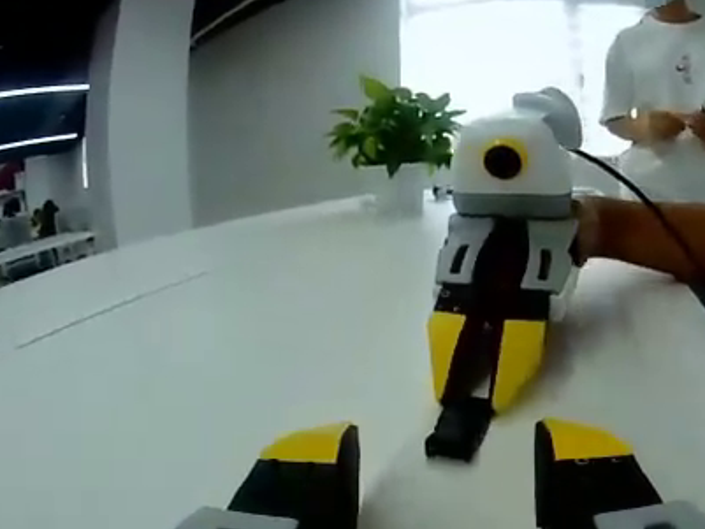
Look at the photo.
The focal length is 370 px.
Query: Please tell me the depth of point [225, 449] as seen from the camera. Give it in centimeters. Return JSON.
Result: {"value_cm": 15.3}
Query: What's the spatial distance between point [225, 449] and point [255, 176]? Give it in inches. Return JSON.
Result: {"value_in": 125.9}
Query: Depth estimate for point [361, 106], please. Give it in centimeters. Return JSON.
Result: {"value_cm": 247.1}
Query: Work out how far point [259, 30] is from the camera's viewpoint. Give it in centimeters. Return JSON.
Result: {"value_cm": 281.5}
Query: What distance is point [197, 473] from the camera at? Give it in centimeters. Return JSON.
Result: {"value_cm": 13.6}
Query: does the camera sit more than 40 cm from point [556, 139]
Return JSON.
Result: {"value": false}
